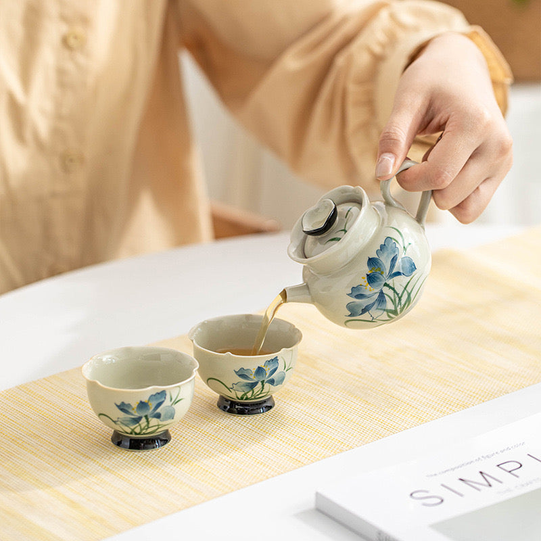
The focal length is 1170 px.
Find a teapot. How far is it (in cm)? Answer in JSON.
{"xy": [361, 255], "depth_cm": 71.1}
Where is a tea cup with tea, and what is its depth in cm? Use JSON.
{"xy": [241, 362], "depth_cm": 70.1}
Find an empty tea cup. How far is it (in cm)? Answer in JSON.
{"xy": [140, 393], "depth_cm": 65.7}
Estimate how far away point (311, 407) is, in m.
0.732
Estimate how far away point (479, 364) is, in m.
0.794
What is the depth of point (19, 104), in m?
1.023
